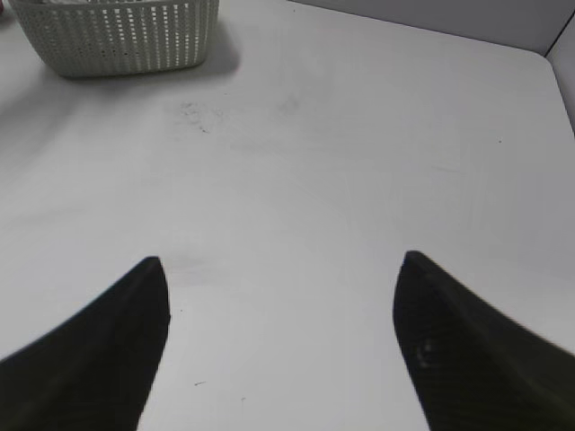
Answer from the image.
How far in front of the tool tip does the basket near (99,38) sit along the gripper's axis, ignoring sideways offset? Close to 369 millimetres.
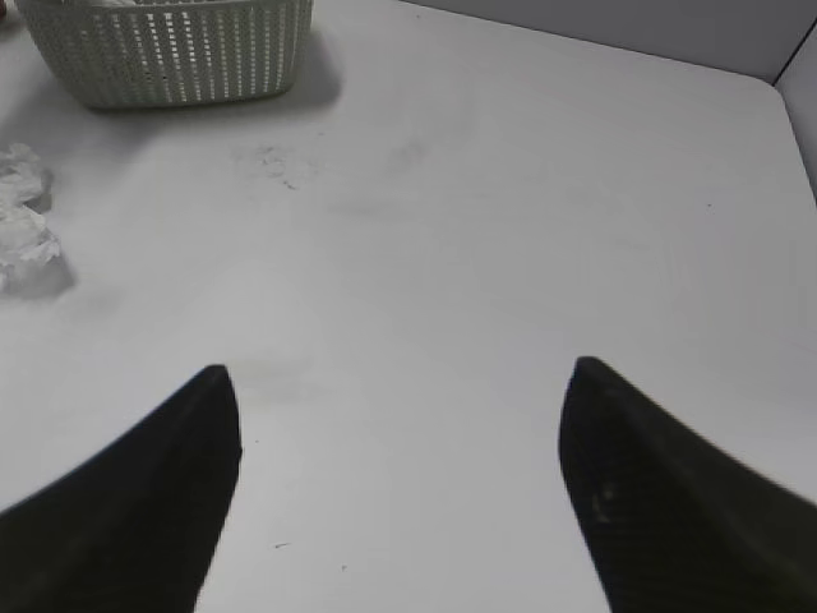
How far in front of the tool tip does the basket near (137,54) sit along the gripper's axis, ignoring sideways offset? Close to 370 millimetres.
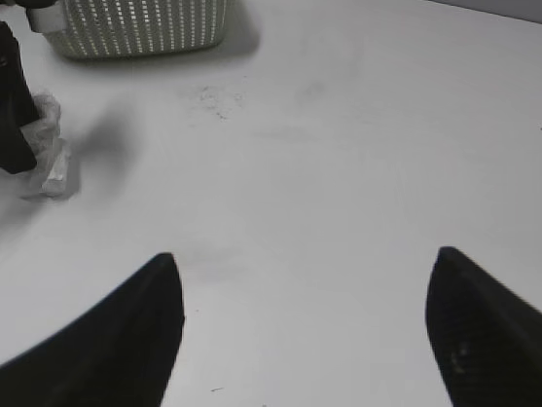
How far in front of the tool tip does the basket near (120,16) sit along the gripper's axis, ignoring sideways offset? Close to 372 millimetres.
